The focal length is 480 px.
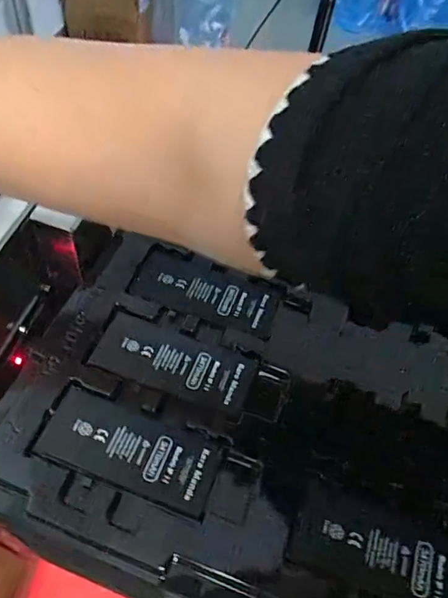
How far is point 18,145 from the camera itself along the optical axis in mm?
206

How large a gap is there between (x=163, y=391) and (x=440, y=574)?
6.94 inches

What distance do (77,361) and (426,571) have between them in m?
0.226

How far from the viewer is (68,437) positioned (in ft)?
0.855

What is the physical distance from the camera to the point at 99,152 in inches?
7.85

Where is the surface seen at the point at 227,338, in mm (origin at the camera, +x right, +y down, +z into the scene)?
(2, 27, 316)

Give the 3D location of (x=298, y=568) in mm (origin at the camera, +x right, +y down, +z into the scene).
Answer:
(39, 140, 240)

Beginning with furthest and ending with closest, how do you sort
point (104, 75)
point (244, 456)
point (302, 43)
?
point (302, 43) > point (244, 456) > point (104, 75)

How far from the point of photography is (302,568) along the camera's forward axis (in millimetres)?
239

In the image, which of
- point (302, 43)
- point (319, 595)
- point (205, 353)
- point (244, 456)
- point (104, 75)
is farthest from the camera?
point (302, 43)

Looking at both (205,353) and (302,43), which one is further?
(302,43)

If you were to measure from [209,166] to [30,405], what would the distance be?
17.2cm

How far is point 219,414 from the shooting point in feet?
0.920

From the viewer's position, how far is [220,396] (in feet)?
0.946

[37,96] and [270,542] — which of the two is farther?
[270,542]

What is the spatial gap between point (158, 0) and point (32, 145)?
1.556 metres

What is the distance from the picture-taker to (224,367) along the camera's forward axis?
11.86 inches

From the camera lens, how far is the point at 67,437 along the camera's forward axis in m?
0.261

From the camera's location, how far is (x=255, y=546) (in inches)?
9.64

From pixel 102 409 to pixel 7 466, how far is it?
0.059 metres

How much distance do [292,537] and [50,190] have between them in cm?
21.5

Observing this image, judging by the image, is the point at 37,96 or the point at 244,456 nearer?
the point at 37,96

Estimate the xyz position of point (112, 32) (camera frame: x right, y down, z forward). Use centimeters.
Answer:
(-43.4, -102.1, 191.6)
